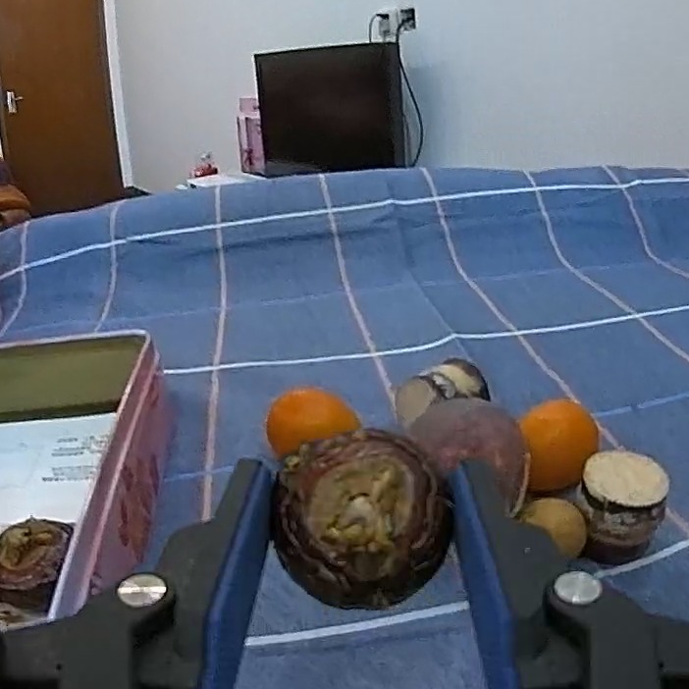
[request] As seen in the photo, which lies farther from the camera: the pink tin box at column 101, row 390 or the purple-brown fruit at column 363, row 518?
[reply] The pink tin box
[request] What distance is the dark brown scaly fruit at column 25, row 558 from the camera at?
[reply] 6.8 inches
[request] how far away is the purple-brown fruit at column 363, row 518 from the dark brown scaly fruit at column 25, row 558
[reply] 5.6 inches
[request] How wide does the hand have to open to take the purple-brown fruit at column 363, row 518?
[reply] 1.3 inches
